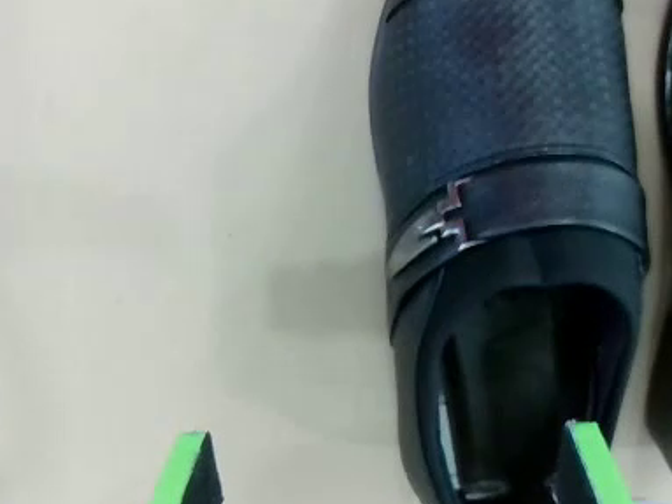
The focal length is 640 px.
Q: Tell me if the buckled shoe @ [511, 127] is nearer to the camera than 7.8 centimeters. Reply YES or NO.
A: NO
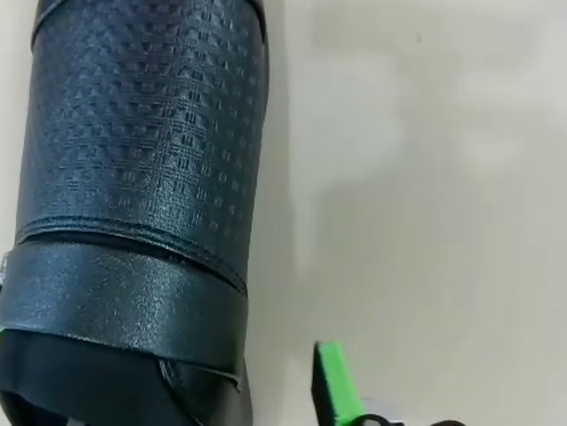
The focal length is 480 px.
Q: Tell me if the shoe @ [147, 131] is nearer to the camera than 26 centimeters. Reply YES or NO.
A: YES
